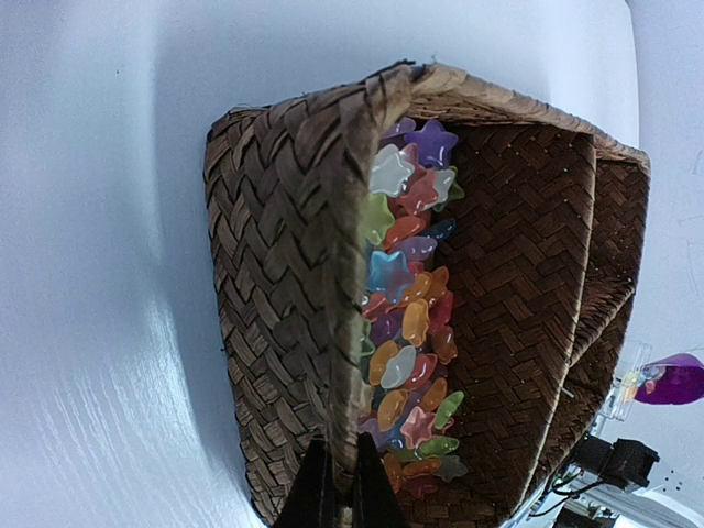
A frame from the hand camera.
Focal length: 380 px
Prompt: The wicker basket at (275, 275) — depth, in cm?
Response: 8.8 centimetres

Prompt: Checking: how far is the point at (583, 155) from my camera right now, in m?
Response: 0.116 metres

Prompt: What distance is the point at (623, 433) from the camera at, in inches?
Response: 23.3 inches

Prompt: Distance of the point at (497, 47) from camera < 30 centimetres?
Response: yep

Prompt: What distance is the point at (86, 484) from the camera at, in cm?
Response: 10.0 centimetres

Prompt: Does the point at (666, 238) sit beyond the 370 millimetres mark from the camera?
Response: yep

